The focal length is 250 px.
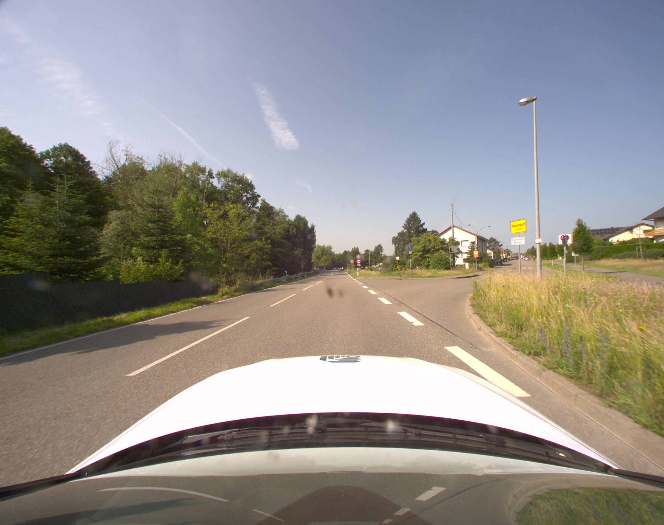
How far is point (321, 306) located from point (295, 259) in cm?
4671

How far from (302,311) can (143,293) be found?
9310 mm

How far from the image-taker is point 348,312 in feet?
24.2

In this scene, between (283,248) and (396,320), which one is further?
(283,248)

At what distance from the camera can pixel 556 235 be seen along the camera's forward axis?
20856 millimetres

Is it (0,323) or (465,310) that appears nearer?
(465,310)

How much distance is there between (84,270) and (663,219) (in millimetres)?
70138

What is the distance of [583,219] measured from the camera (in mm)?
21389

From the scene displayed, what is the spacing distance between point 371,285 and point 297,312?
9262 mm

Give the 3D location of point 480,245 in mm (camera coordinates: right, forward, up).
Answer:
(33233, 57478, 3579)

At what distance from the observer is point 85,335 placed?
6.29 m

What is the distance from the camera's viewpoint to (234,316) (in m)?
7.75

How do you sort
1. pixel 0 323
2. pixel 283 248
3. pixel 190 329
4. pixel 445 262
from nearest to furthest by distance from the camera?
pixel 190 329
pixel 0 323
pixel 445 262
pixel 283 248

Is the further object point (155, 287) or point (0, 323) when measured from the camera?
point (155, 287)

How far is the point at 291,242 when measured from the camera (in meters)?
63.8

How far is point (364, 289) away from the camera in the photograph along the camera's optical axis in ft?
45.2

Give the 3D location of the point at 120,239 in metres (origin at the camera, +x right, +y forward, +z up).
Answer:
(-24.97, 28.71, 2.50)

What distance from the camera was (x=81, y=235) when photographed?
395 inches

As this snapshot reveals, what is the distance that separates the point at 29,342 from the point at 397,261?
35.3 meters

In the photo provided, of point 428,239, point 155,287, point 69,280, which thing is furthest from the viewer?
point 428,239

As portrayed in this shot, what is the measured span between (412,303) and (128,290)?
40.8 ft

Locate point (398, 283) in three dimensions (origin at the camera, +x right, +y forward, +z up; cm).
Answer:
(423, 1684, -150)

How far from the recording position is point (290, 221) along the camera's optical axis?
70251 millimetres
